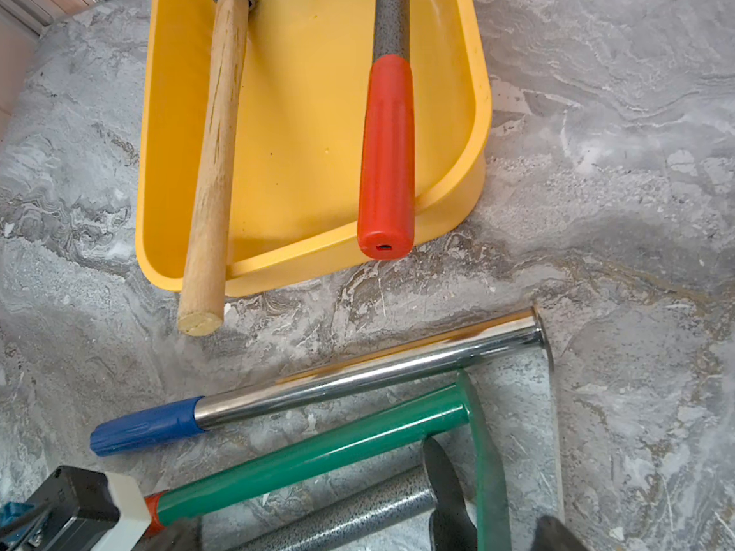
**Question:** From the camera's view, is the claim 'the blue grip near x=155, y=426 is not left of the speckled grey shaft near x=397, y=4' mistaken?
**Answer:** Yes.

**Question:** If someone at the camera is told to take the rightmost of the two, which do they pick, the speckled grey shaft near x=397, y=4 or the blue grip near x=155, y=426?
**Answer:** The speckled grey shaft.

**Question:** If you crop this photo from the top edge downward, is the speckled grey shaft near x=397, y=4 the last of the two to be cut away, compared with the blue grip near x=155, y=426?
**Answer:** No.

